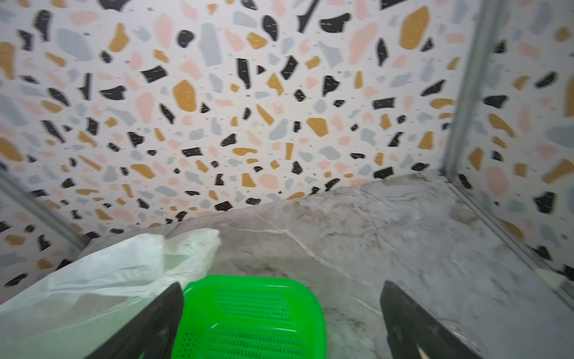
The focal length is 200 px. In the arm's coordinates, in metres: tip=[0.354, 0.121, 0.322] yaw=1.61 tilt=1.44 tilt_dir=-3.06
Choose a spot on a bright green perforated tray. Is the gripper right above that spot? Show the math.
Bright green perforated tray: pixel (254, 310)
Spot straight below the gripper: below the image
Error right in the image ≈ -0.119 m
Error up in the image ≈ 0.117 m
Image right, in the arm's axes = (cos(yaw), sin(yaw)) = (cos(1.61), sin(1.61)) = (-0.039, 0.999)
Image up, in the arm's axes = (-sin(yaw), cos(yaw)) = (-0.999, -0.039)
Move = error right × image right + error up × image up = -0.119 × (-0.039, 0.999) + 0.117 × (-0.999, -0.039) = (-0.112, -0.123) m
Target = tip + move = (0.354, 0.121) + (-0.112, -0.123) = (0.242, -0.002) m
Distance to move = √((-0.112)² + (-0.123)²) = 0.166 m
Lined up (within 0.02 m)? 0.166 ≥ 0.02, so no
